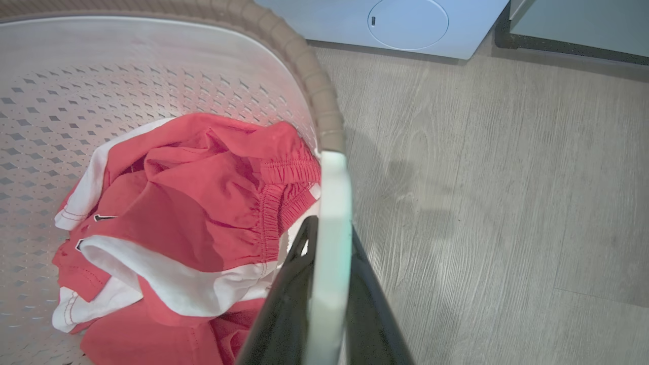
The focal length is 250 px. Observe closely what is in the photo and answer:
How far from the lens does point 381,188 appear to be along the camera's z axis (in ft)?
1.40

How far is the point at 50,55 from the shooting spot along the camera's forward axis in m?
0.14

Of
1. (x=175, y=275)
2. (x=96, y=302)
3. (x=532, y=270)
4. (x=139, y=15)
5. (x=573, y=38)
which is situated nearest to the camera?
(x=139, y=15)

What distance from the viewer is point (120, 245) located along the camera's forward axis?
5.27 inches

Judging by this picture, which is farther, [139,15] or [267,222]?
[267,222]

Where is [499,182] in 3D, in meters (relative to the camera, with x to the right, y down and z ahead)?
(0.288, 0.002, 0.403)

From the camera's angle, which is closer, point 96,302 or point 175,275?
point 175,275

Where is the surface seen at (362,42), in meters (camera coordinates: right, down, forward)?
(0.064, -0.229, 0.411)

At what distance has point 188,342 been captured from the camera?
0.16 metres

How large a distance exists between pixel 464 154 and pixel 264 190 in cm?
36.6

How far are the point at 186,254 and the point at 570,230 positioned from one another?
529mm

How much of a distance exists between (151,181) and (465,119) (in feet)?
1.47

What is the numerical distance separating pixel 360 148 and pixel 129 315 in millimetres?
367

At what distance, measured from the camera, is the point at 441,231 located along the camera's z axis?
0.41 m

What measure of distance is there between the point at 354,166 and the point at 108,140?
0.33m

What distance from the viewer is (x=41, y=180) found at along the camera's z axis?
19.2 centimetres

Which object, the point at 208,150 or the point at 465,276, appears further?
the point at 465,276

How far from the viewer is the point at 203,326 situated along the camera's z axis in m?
0.16

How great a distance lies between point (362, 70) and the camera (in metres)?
0.45

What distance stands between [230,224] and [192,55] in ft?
0.35

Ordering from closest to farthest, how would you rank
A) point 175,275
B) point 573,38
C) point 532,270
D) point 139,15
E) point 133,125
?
1. point 139,15
2. point 175,275
3. point 133,125
4. point 573,38
5. point 532,270

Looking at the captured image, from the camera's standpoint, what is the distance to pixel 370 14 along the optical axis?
344mm

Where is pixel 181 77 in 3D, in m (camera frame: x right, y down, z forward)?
(-0.090, -0.066, 0.157)
